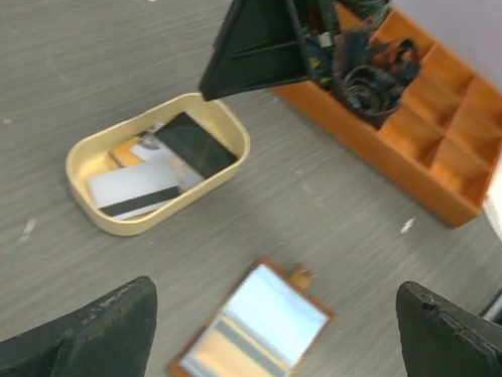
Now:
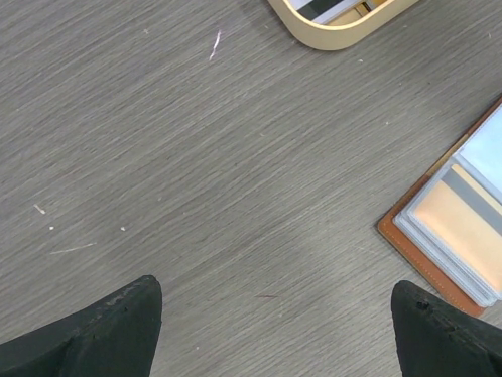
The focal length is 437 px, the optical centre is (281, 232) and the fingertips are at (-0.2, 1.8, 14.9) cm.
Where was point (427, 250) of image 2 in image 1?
out of view
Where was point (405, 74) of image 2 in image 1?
[184, 251]
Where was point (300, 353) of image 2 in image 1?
out of view
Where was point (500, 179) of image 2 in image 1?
[256, 325]
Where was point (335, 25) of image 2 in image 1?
[128, 220]
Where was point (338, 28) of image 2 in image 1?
[130, 222]
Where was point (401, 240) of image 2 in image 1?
out of view
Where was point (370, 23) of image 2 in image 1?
[156, 218]
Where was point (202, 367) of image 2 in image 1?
out of view
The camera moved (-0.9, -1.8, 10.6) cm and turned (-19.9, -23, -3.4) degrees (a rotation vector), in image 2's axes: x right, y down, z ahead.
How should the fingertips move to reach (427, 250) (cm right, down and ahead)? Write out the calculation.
Match in image 1: out of view, so can't triangulate
Depth by eye ≈ 31.7 cm
Right of the camera = (x - centre x) · depth / focal length = (427 - 281) · 31.7 / 437 = 10.6 cm
Down from the camera = (y - centre y) · depth / focal length = (250 - 232) · 31.7 / 437 = 1.3 cm
From the fingertips = (right, down, depth) - fingertips = (10.6, 1.3, 31.7) - (-0.2, 1.8, 14.9) = (10.8, -0.5, 16.8) cm
Is that point where the fingertips would close? no
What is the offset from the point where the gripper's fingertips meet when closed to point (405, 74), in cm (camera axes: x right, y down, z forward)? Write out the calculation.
Match in image 1: (184, 251)
Lens distortion: small
Without the rotation = (184, 251) rotated by (19.9, 23, 3.4) degrees = (367, 93)
Disparity in x = 367 - 405 = -38 px
Pixels from centre = 367 - 281 = 86 px
Depth = (focal length · move right - pixels from centre · move ahead) / disparity = (437 · (-0.9) - 86 · 10.6) / (-38) = (-393.3 - 911.6) / (-38) = -1304.9 / (-38) = 34.3 cm
Right of the camera ≈ 9.8 cm
Down from the camera ≈ -12.5 cm
From the fingertips = (right, down, depth) - fingertips = (9.8, -12.5, 34.3) - (-0.2, 1.8, 14.9) = (10.0, -14.3, 19.4) cm
Is that point where the fingertips would close? no
